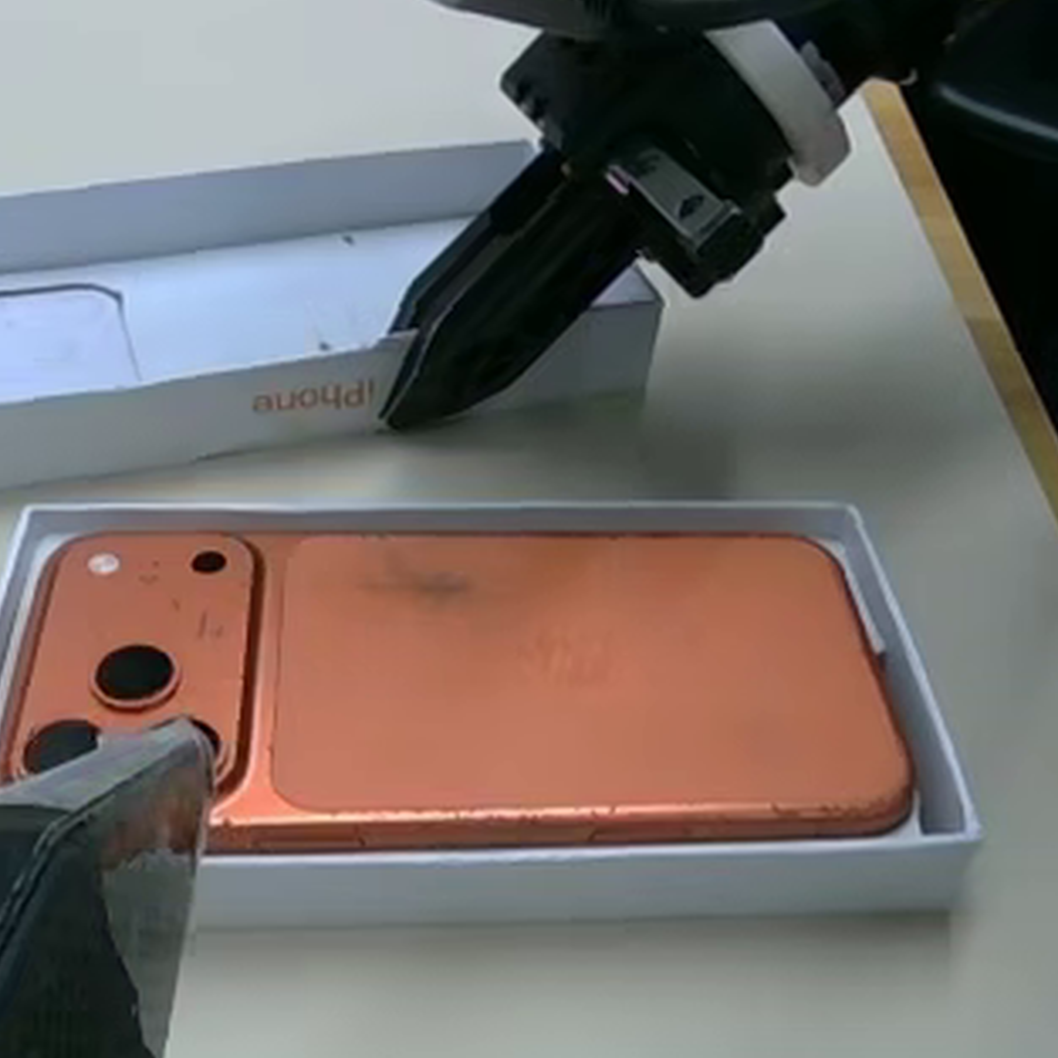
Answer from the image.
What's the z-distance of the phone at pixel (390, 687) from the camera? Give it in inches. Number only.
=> 9.6
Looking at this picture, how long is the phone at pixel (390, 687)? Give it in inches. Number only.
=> 6.3
